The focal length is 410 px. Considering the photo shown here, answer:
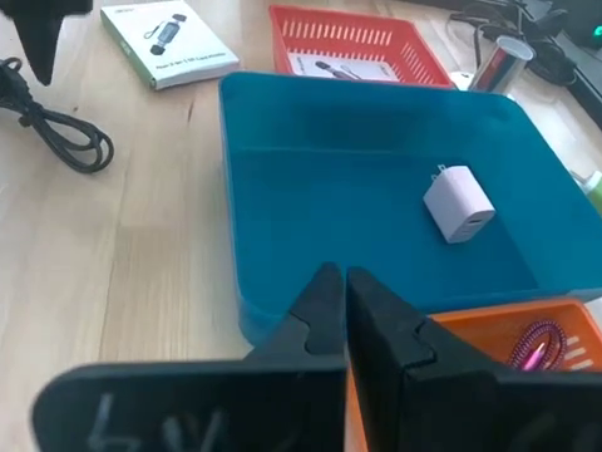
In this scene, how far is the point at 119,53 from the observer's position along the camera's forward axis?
0.38 m

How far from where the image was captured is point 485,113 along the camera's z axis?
1.168 feet

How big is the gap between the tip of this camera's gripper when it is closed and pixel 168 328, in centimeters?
16.2

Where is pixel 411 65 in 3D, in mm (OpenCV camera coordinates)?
(112, -162, 408)

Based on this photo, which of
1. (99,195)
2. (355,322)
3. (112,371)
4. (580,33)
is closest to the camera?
(112,371)

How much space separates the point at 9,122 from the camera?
0.30 metres

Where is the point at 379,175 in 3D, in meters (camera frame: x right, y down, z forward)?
(0.068, -0.044, 0.352)

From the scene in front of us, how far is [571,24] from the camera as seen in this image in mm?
2966

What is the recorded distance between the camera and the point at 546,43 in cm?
52.9

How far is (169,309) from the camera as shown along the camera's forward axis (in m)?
0.24

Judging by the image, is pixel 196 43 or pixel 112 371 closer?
pixel 112 371

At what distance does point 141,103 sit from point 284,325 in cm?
32.3

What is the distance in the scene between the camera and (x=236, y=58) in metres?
0.39

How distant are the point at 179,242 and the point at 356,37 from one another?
0.29m

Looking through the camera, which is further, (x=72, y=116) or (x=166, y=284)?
(x=72, y=116)

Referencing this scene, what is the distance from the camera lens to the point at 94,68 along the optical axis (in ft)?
1.17

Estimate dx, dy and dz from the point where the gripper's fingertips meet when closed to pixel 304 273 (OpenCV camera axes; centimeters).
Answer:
(-1.1, 1.4, 16.9)

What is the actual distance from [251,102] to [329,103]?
0.06m

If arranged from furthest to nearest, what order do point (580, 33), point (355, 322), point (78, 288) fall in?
point (580, 33) > point (78, 288) > point (355, 322)

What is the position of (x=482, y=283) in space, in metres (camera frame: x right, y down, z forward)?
(0.137, 0.043, 0.305)

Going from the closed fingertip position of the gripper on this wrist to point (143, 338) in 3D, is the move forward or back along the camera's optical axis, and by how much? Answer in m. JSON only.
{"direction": "forward", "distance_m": 0.122}

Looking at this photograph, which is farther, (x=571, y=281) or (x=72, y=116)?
(x=72, y=116)

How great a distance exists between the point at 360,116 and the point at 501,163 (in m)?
0.14

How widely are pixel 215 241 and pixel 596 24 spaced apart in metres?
3.64

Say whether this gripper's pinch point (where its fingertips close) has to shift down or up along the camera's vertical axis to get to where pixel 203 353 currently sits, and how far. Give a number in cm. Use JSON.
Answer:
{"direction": "down", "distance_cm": 5.4}

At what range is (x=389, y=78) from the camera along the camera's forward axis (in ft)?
1.38

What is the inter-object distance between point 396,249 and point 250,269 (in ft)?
0.37
